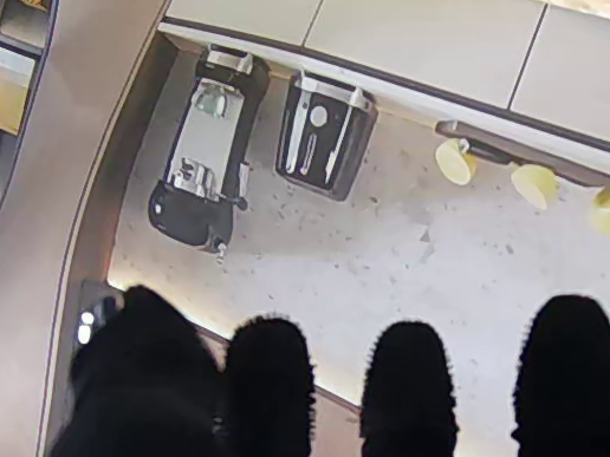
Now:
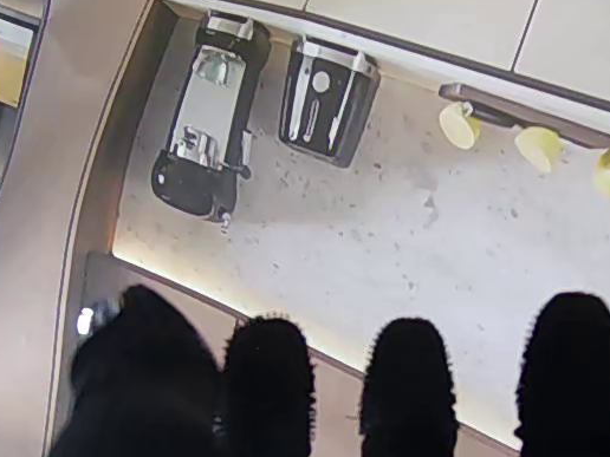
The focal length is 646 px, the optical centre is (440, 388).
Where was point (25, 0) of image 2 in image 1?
[27, 30]
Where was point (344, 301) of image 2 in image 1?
[338, 334]
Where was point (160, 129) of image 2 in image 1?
[157, 159]
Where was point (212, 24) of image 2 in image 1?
[211, 57]
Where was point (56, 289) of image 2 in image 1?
[50, 316]
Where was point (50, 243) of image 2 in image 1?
[45, 270]
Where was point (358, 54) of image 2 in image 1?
[356, 90]
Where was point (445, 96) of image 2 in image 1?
[441, 132]
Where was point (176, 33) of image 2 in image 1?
[176, 66]
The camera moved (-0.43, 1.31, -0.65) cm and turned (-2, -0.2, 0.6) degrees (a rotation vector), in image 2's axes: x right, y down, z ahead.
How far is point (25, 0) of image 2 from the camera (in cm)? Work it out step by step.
In image 1: (27, 30)
Lens distortion: small
Without the rotation = (27, 30) rotated by (2, 0.2, -0.6) degrees = (18, 5)
Parallax in x = 18 - 25 = -7 px, too small to triangulate
Depth by eye: about 86.8 cm
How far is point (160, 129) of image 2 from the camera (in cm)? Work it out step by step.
In image 1: (157, 159)
Lens distortion: small
Without the rotation = (157, 159) rotated by (2, 0.2, -0.6) degrees = (153, 137)
Parallax in y = 137 - 129 = 8 px, too small to triangulate
Depth by eye: about 73.3 cm
